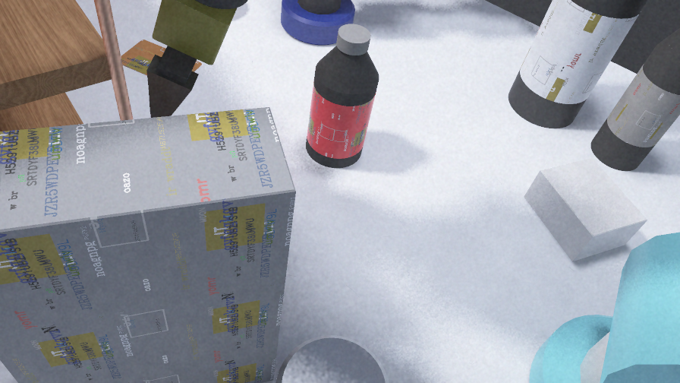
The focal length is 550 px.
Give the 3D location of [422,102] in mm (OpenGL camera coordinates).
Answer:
(102, 110, -682)

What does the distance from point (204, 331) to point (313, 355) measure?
0.10m

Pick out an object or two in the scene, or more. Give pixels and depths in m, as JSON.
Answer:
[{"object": "box", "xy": [583, 208], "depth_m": 0.540}, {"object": "bottle", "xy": [342, 99], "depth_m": 0.518}]

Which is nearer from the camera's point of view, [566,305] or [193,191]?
[193,191]

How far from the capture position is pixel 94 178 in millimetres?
247

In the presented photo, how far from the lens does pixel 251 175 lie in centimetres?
26.1

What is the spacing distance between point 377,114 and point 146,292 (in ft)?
1.38

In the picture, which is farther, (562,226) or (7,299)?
(562,226)

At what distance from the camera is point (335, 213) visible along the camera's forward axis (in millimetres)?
550

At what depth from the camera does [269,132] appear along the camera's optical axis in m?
0.28

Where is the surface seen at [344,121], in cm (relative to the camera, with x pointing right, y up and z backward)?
(0.4, 6.8, -53.8)

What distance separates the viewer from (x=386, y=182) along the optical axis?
58.7 centimetres

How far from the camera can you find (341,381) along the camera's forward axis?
0.41 m

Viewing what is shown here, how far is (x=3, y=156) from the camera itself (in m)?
0.25

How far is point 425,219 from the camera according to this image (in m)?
0.56

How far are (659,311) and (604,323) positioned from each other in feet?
0.43

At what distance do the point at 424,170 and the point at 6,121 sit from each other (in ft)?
1.41

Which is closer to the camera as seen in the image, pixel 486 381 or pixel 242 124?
pixel 242 124
